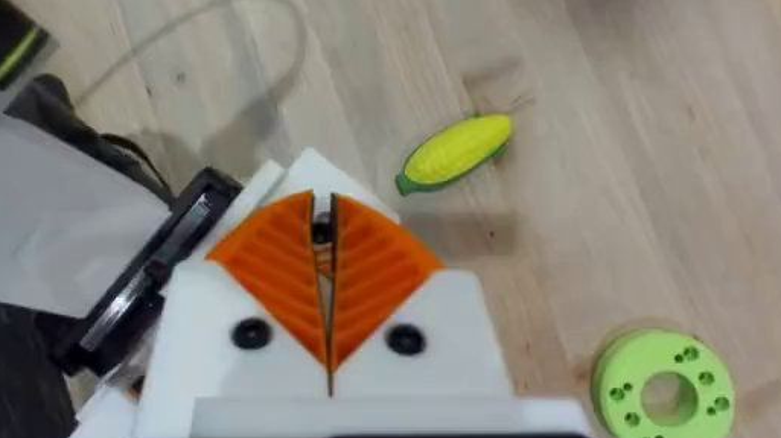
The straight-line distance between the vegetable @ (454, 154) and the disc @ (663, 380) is 8.8 inches.
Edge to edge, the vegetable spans 1.5 inches.
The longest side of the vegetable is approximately 3.7 inches.
